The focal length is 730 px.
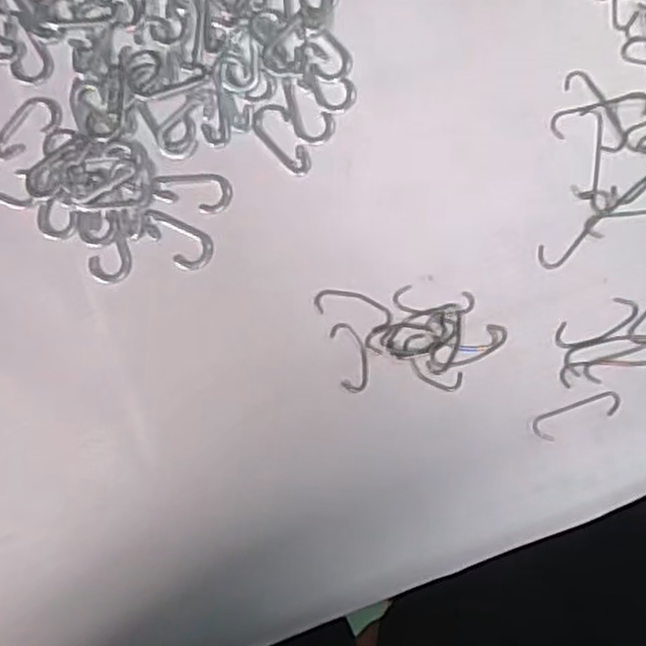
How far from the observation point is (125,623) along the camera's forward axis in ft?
1.036

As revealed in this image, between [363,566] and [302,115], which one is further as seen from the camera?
[302,115]

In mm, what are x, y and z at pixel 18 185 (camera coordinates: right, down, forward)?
(-140, -62, 355)

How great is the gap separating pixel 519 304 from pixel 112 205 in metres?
0.194

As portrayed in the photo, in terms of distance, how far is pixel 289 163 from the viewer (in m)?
0.353

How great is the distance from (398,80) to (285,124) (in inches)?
2.25

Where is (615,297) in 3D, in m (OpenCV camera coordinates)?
(0.136, -0.012, 0.339)

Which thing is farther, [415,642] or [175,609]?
[415,642]

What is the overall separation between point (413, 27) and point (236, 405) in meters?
0.197

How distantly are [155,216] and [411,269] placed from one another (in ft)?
0.397

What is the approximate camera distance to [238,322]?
343 mm

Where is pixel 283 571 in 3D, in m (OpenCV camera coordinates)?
(-0.018, 0.111, 0.318)

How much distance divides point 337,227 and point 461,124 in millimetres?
76

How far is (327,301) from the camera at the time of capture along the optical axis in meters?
0.342

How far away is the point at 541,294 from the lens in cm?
34.0

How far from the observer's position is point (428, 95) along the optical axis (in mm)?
357

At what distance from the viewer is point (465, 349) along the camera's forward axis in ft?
1.106

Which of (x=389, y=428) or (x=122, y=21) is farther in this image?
(x=122, y=21)

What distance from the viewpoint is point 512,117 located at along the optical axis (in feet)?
1.163

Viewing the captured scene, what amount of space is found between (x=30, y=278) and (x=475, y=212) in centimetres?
20.9

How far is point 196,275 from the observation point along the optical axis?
0.348 meters
